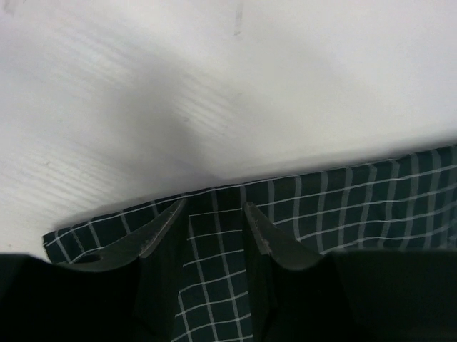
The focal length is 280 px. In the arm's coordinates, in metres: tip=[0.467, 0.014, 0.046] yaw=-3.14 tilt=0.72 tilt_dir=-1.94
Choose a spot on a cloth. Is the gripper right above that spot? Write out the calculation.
Cloth: at (389, 203)
Spot straight below the gripper: (207, 197)
Offset right in the image ≈ 0.133 m
Offset up in the image ≈ -0.014 m
Image right, in the arm's axes = (cos(yaw), sin(yaw)) = (cos(-3.14), sin(-3.14)) = (-1.000, -0.002)
Image up, in the arm's axes = (-sin(yaw), cos(yaw)) = (0.002, -1.000)
Move = offset right · image right + offset up · image up = 0.133 · (-1.000, -0.002) + (-0.014) · (0.002, -1.000) = (-0.133, 0.014) m
Target = tip + move = (0.467, 0.014) + (-0.133, 0.014) = (0.334, 0.028) m
Distance to move = √((-0.133)² + 0.014²) = 0.134 m
Lined up (within 0.02 m)? 0.134 ≥ 0.02, so no
